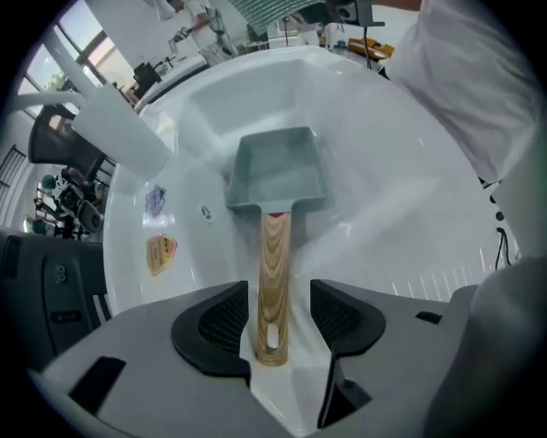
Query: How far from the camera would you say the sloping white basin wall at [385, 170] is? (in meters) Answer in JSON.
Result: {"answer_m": 0.183}
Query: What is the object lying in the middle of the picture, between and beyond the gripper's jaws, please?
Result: A square pan with a handle
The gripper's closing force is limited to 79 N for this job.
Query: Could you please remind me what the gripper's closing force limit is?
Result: 79 N
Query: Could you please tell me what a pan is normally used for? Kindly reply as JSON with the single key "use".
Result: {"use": "cooking food"}
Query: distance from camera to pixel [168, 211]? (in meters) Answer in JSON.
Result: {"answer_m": 0.101}
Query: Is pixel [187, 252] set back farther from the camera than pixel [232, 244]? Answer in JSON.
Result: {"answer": false}
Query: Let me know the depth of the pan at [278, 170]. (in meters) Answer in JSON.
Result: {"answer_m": 0.193}
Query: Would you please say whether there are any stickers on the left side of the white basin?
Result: Yes, there are stickers on the left side of the basin.
